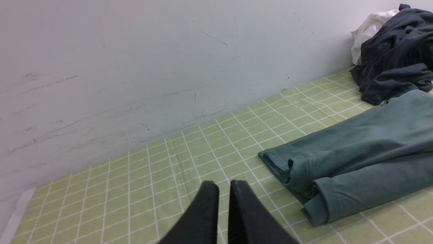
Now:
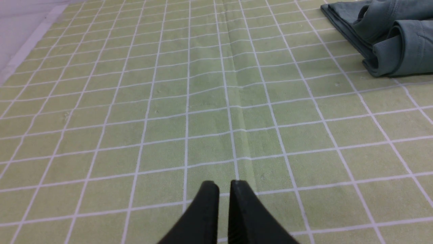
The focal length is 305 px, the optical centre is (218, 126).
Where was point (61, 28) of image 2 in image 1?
[32, 219]
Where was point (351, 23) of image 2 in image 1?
[285, 171]
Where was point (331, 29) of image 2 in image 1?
[271, 177]
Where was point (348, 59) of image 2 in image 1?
[290, 208]
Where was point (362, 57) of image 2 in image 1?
[301, 204]
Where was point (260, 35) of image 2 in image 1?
hidden
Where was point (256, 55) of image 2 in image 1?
hidden
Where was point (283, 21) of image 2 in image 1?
[232, 174]
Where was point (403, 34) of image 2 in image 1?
[322, 193]
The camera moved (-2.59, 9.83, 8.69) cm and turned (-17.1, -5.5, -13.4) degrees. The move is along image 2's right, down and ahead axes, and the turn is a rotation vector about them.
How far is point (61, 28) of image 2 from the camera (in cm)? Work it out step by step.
Match in image 1: (32, 219)
Lens distortion: small
With the camera's turn undone = (32, 219) rotated by (17.1, 5.5, 13.4) degrees = (69, 85)
Parallax in y = 85 − 28 = 57 px
Pixels from centre = 85 − 126 = -41 px
Depth = (focal length × move down − pixels from centre × move ahead) ÷ parallax = (305 × 9.83 − (-41) × 8.69) ÷ 57 = (2998.15 − (-356.29)) ÷ 57 = 3354.44 ÷ 57 = 58.8 cm
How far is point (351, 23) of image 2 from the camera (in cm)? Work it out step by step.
Match in image 1: (285, 171)
Lens distortion: small
With the camera's turn undone = (285, 171) rotated by (17.1, 5.5, 13.4) degrees = (314, 98)
Parallax in y = 98 − 23 = 75 px
Pixels from centre = 98 − 126 = -28 px
Depth = (focal length × move down − pixels from centre × move ahead) ÷ parallax = (305 × 9.83 − (-28) × 8.69) ÷ 75 = (2998.15 − (-243.32)) ÷ 75 = 3241.47 ÷ 75 = 43.2 cm
